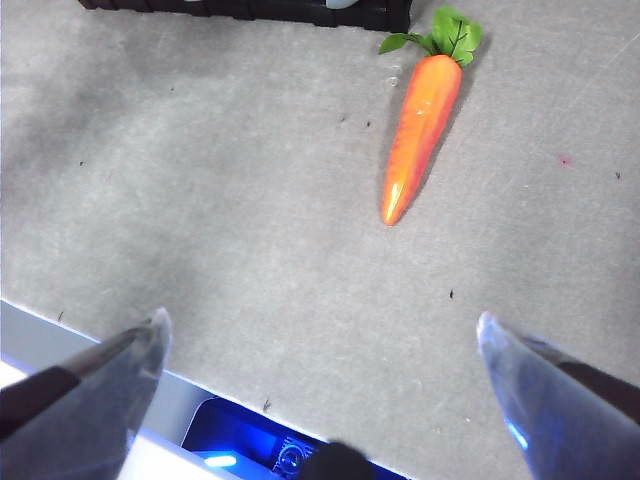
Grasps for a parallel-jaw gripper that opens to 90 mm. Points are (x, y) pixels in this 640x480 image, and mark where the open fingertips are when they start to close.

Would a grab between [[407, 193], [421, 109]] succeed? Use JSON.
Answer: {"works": false, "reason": "too_narrow"}

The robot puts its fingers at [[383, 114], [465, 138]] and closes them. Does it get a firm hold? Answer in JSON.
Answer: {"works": true}

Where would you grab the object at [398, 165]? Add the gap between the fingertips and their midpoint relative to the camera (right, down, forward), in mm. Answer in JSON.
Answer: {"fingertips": [[385, 142], [448, 154]], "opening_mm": 53, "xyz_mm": [72, -74, 369]}

